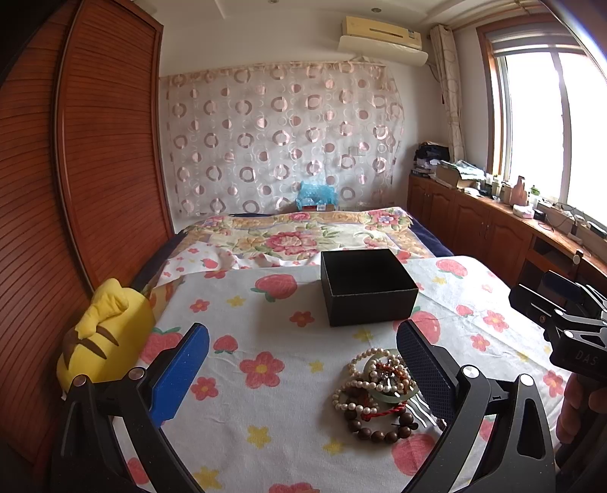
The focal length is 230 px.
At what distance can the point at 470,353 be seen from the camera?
0.248 metres

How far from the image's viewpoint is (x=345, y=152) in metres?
2.030

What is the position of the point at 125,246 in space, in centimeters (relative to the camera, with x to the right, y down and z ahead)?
(-77.7, -4.9, 80.7)

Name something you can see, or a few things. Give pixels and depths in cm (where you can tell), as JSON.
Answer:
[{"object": "flowered blanket", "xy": [300, 235], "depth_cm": 131.8}, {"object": "yellow plush toy", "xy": [103, 338]}, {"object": "open black box", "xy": [365, 284], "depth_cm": 40.0}, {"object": "wooden wardrobe", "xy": [76, 170]}]

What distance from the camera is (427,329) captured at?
0.302 metres

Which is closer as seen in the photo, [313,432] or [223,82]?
[313,432]

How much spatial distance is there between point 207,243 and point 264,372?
3.357 feet

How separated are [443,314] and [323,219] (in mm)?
1211

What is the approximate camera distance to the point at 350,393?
22.2 centimetres

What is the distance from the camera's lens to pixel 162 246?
44.78 inches

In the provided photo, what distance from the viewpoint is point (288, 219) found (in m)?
1.501

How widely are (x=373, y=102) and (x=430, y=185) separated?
3.132 ft

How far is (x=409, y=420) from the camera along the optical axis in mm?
174

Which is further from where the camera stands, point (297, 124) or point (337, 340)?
point (297, 124)

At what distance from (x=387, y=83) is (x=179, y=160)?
2.147 meters

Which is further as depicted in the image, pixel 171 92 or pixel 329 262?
pixel 171 92

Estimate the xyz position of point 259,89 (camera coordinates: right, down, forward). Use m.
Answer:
(-0.391, -1.511, 1.674)

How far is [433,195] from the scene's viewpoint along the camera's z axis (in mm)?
1826
